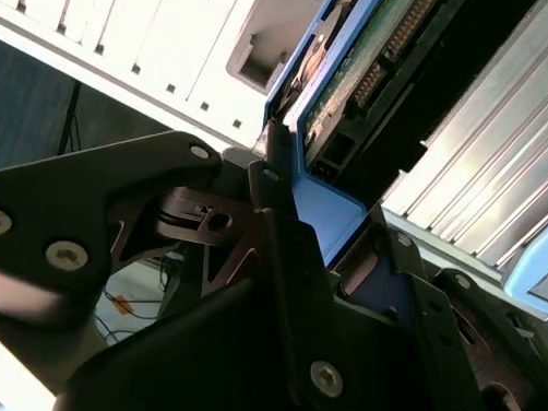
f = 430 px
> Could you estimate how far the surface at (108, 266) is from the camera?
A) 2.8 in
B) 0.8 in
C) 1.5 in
A)
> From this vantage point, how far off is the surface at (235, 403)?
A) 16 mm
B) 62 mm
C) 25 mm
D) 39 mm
B)
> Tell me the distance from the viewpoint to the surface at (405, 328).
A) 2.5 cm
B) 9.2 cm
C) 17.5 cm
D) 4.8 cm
B)
